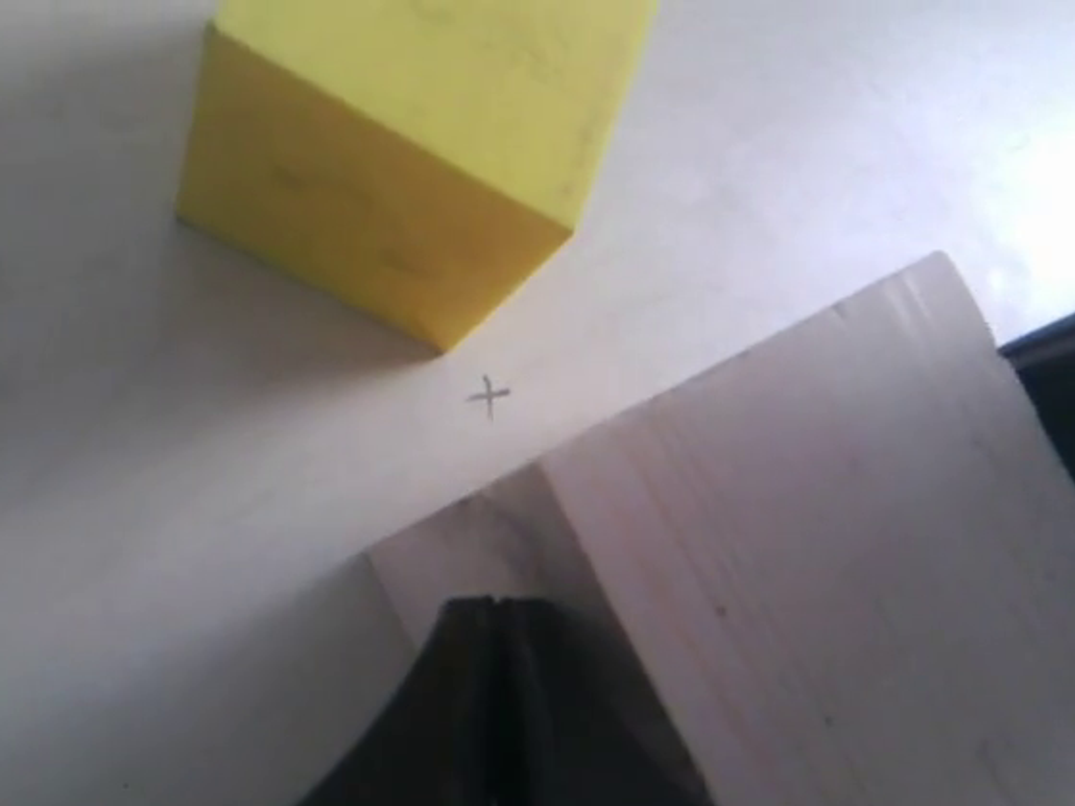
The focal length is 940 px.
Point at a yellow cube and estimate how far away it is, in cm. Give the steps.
Position in the image: (398, 152)
Edge pixels: (196, 113), (589, 181)
Span in the image = √((589 − 196)² + (181 − 113)²) = 399 px
True span ≈ 6.0 cm
Distance = focal length × true span ÷ span in the image = 940 × 6.0 ÷ 399 = 14.1 cm
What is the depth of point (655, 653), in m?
0.100
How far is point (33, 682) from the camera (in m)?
0.151
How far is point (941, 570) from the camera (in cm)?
11.7
